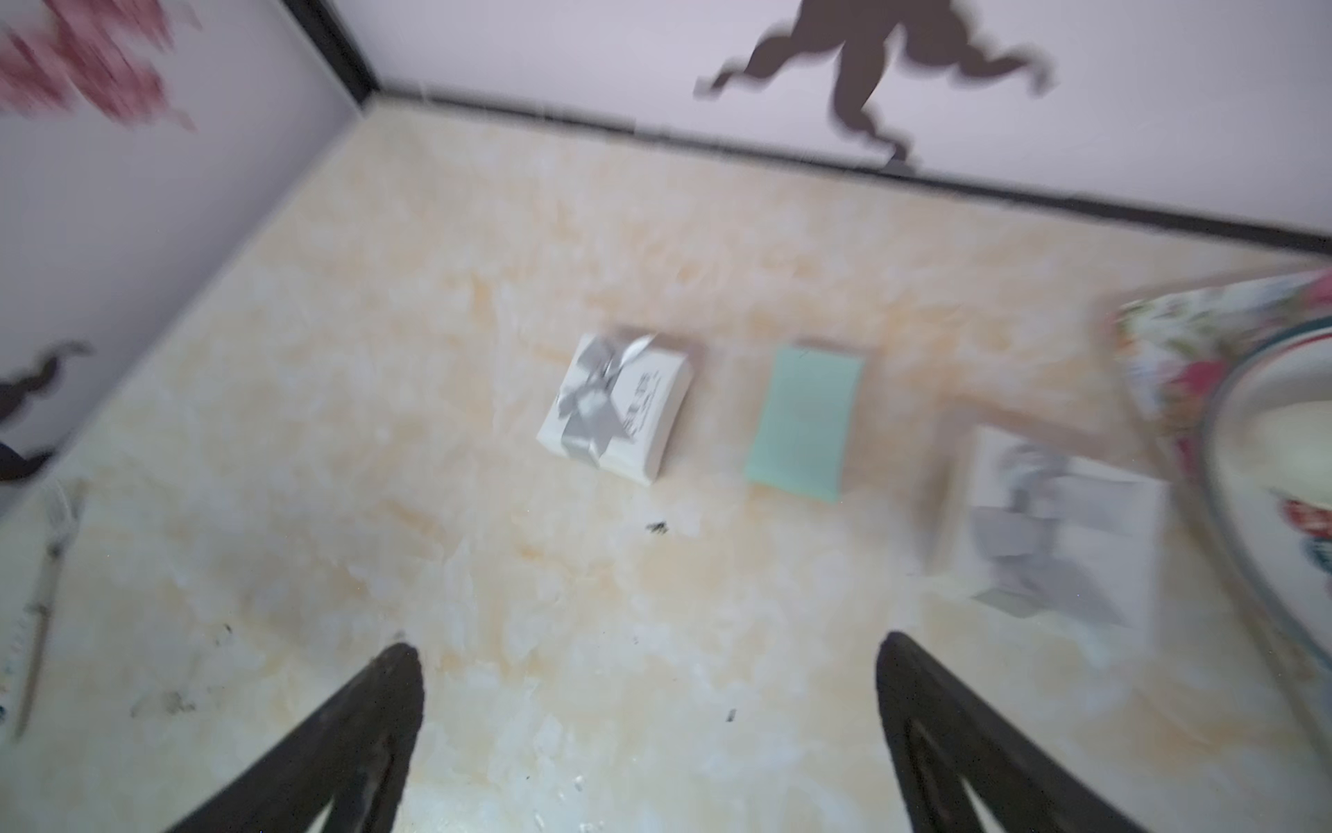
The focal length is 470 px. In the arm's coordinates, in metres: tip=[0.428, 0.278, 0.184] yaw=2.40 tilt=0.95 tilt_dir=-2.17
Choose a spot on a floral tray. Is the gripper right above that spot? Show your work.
Floral tray: at (1186, 334)
Where the gripper would land: (713, 663)
Error right in the image ≈ 0.276 m
Error up in the image ≈ 0.158 m
Image right, in the arm's axes = (cos(yaw), sin(yaw)) = (cos(2.40), sin(2.40)) = (-0.737, 0.675)
Image up, in the arm's axes = (-sin(yaw), cos(yaw)) = (-0.675, -0.737)
Move = error right · image right + error up · image up = 0.276 · (-0.737, 0.675) + 0.158 · (-0.675, -0.737) = (-0.310, 0.070) m
Goal = tip + move = (0.428, 0.278) + (-0.310, 0.070) = (0.118, 0.348) m
Length of the move = √((-0.310)² + 0.070²) = 0.318 m
Lined up (within 0.02 m)? 0.318 ≥ 0.02, so no
